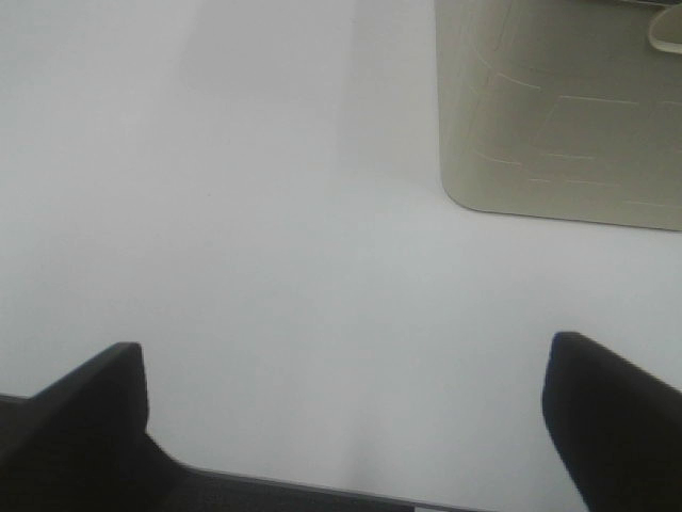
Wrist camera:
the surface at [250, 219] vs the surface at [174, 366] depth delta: 2.6 in
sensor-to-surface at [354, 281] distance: 15.1 in
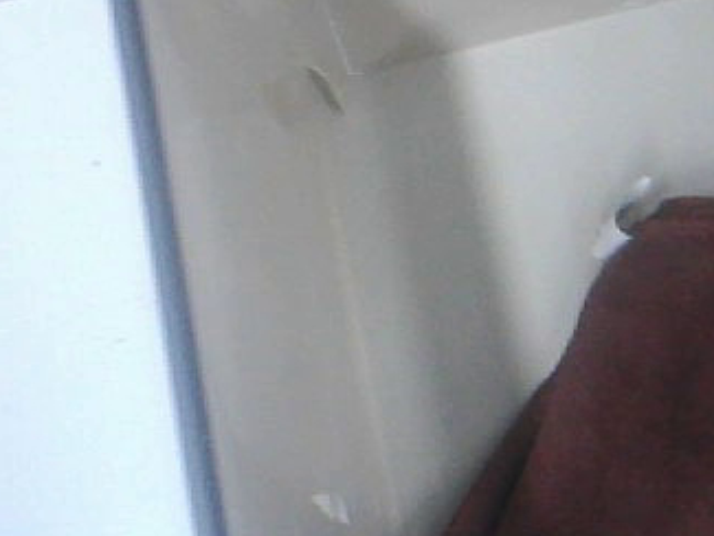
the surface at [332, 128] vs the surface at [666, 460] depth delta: 2.9 in
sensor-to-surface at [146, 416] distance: 17.8 in
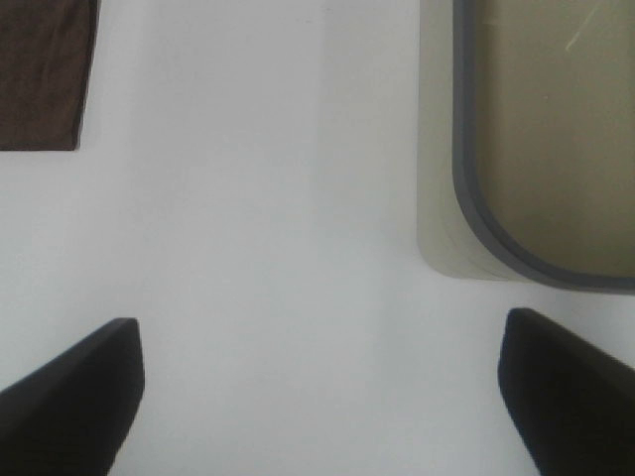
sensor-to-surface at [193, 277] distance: 16.1 in
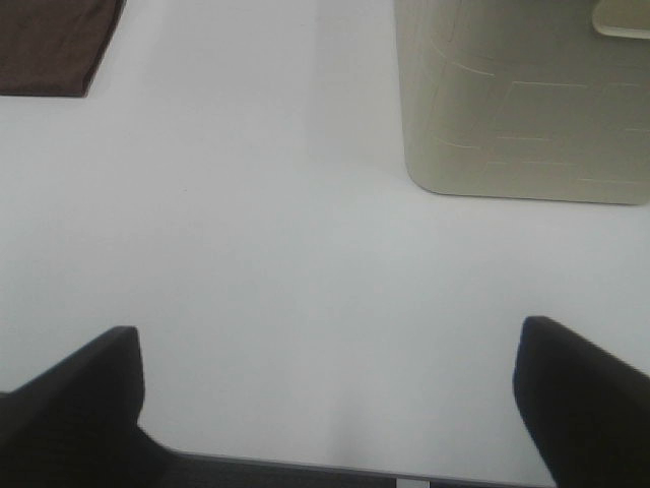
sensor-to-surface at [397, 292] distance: 14.7 in
